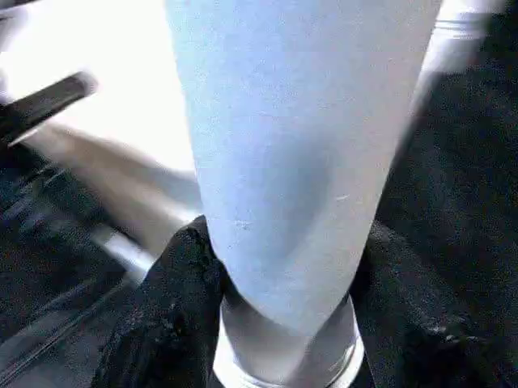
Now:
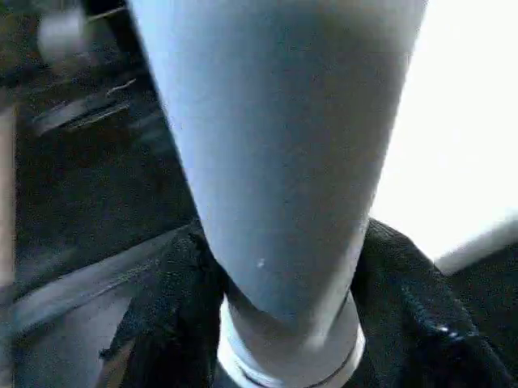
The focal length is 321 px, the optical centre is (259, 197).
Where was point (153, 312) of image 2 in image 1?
on the gripper
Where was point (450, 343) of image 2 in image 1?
on the gripper
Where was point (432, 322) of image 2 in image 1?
on the gripper
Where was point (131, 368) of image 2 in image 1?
on the gripper
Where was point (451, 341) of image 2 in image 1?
on the gripper
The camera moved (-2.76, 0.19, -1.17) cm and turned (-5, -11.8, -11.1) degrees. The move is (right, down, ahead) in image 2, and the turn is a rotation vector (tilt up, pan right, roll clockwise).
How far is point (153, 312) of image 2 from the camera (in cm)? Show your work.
Match in image 1: it moves with the camera, so can't triangulate
Depth ≈ 6.5 cm
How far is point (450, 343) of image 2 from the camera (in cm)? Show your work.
Match in image 1: it moves with the camera, so can't triangulate
Depth ≈ 6.0 cm
